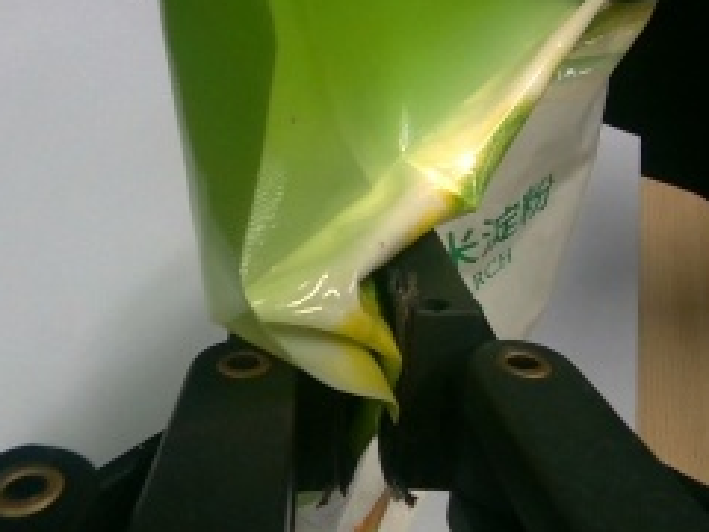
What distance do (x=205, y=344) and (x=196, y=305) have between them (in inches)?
0.74

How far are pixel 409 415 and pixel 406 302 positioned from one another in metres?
0.01

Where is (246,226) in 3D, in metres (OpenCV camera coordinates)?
(-0.013, -0.005, 0.078)

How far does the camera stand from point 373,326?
8.1cm

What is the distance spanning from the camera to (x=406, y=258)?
9.3 centimetres

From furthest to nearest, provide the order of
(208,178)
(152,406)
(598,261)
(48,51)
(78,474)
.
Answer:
(48,51) > (598,261) > (152,406) > (208,178) > (78,474)

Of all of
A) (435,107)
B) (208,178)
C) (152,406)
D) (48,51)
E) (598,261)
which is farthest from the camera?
(48,51)

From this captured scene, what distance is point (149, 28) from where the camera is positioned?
1.244 ft

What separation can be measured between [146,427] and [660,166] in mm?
1128

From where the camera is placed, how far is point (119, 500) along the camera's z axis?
0.06 m

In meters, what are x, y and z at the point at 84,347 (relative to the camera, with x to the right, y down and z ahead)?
(-0.099, 0.030, 0.227)

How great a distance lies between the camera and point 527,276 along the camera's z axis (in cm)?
16.9

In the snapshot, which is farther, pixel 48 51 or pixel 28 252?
pixel 48 51

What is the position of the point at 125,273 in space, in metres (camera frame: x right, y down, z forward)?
(-0.093, 0.003, 0.252)

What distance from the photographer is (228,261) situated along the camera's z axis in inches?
3.05

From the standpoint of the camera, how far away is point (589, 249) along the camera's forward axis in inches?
12.40

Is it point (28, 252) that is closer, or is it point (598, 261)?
point (28, 252)

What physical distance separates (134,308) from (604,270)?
210 mm

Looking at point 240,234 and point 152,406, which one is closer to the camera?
point 240,234

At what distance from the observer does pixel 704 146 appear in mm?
1094

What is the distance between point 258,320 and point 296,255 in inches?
0.39

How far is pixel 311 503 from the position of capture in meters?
0.08

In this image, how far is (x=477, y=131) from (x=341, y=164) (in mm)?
24
